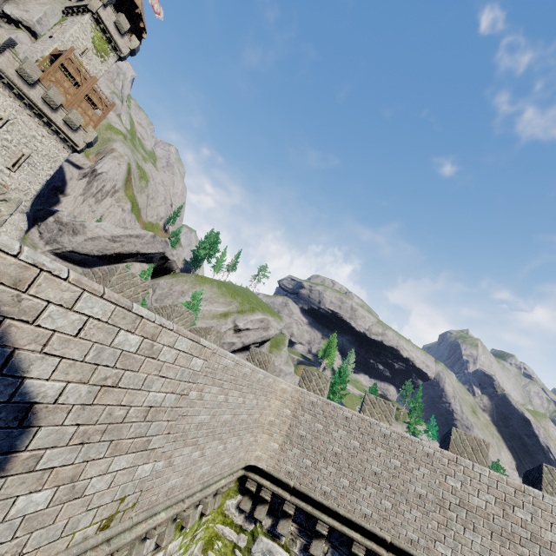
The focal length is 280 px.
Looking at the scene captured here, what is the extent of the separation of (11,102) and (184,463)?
39.2 metres

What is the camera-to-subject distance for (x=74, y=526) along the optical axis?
9.59 ft

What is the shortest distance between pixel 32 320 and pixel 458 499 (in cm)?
991

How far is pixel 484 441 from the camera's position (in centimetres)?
1091

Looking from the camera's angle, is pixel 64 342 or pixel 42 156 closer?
pixel 64 342

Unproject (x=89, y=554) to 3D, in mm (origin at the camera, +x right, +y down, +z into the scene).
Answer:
(-2305, 3390, 3406)

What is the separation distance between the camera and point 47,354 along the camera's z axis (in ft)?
7.23

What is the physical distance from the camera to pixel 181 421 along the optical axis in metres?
4.30

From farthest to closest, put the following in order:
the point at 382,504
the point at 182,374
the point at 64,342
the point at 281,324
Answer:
1. the point at 281,324
2. the point at 382,504
3. the point at 182,374
4. the point at 64,342

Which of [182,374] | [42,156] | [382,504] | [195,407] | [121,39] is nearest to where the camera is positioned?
[182,374]

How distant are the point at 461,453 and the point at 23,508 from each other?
13.6m

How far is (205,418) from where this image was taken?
16.5ft

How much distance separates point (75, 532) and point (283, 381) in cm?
659

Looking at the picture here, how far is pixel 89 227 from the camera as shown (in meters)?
40.0

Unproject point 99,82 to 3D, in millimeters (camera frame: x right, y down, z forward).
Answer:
(-47241, -51839, 73562)

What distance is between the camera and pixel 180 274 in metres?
50.4

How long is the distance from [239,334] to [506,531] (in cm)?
4425

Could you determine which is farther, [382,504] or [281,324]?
[281,324]

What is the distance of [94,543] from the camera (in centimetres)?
318

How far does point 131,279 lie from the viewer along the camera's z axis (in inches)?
314

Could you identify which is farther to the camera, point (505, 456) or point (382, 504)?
point (505, 456)

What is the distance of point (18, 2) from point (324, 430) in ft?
336

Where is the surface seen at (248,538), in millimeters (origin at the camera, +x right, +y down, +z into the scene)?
(-883, 7663, 8188)
